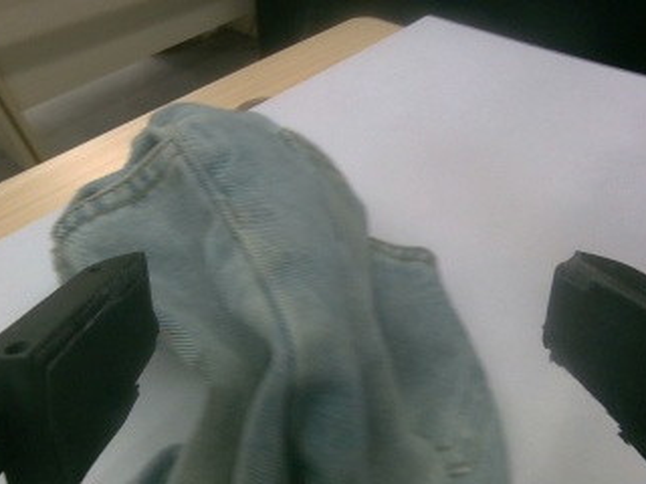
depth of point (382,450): 125 mm
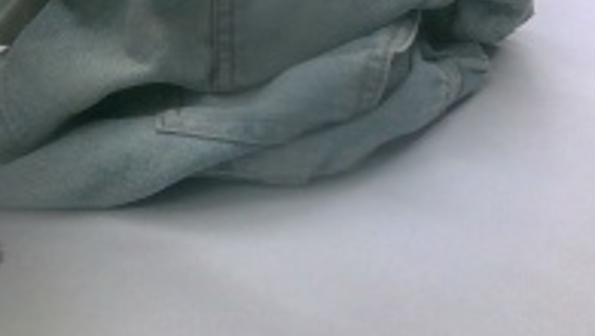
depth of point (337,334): 208 mm
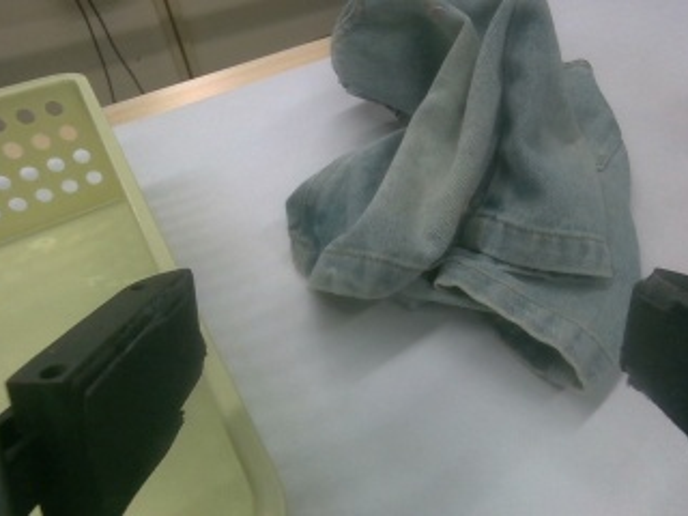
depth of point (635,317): 76 mm
